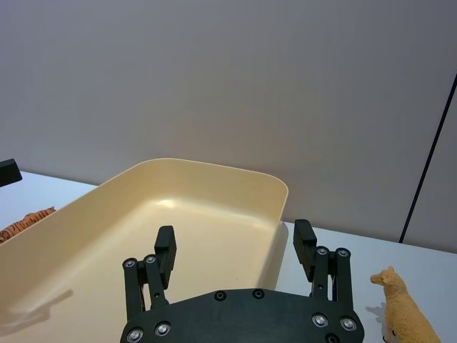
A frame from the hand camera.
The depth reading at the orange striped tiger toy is 0.35 m.
